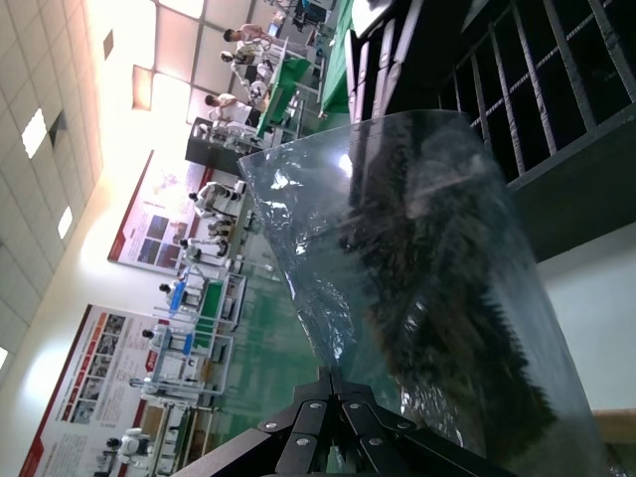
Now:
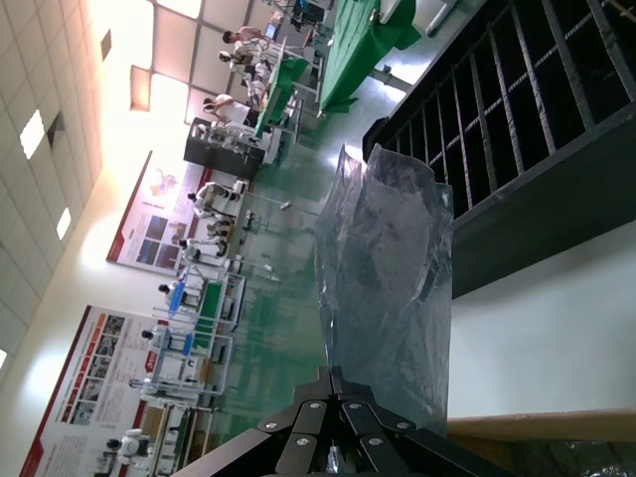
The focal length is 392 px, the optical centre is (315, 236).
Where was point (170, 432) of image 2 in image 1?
[170, 432]
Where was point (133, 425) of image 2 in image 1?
[133, 424]
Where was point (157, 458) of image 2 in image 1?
[157, 457]
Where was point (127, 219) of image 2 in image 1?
[128, 218]
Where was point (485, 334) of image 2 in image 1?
hidden
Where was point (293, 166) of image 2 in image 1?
hidden
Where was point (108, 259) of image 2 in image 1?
[109, 259]
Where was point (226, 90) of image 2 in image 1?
[227, 90]
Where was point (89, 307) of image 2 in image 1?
[90, 306]
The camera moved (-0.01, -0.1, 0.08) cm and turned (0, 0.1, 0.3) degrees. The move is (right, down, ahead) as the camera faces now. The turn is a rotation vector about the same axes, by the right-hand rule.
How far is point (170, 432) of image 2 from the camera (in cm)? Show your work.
In image 1: (170, 432)
Lens distortion: small
With the camera's turn undone = (170, 432) rotated by (0, -0.1, -0.3) degrees = (170, 433)
Shift in y = 433 − 432 = 1 px, too small to triangulate
Depth by eye ≈ 592.7 cm
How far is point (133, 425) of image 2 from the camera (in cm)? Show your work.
In image 1: (133, 424)
Lens distortion: small
With the camera's turn undone = (133, 424) rotated by (0, -0.1, -0.3) degrees = (133, 425)
Shift in x = 133 − 133 = 0 px, too small to triangulate
Depth by eye ≈ 684.2 cm
